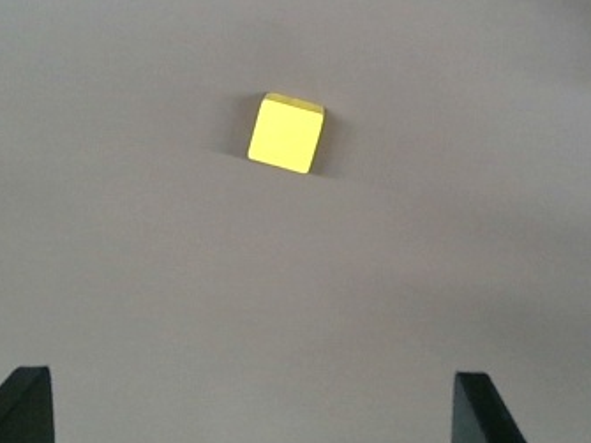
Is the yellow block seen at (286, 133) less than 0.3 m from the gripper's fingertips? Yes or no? no
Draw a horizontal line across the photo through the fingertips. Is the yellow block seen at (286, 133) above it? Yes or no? yes
